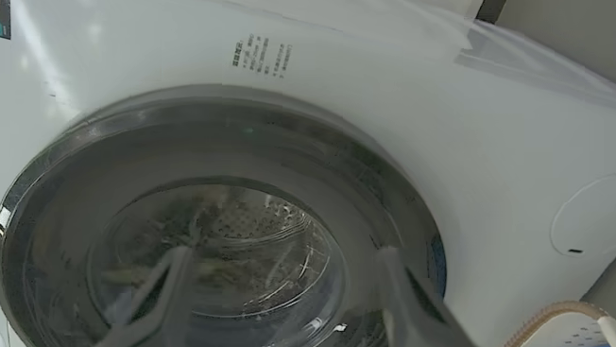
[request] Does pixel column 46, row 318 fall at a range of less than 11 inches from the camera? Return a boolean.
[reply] False
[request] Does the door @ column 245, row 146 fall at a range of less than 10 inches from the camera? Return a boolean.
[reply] False
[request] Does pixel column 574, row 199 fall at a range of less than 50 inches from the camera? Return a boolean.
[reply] True
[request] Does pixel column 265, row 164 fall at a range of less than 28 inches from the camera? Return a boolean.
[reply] True
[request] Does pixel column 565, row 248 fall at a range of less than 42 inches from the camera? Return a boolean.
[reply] True
